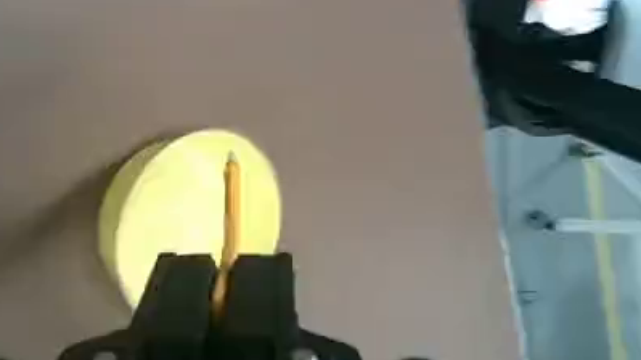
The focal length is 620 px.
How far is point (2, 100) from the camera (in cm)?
33.0
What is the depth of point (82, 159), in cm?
36.1
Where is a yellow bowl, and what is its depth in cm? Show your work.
Position in the image: (166, 196)
Edges: (101, 242), (274, 174)
Apparent size = √((274 − 101)² + (242 − 174)²) = 186 px
Real size ≈ 11.5 cm
Distance = focal length × real size / apparent size = 620 × 11.5 / 186 = 38.3 cm
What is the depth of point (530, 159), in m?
2.336
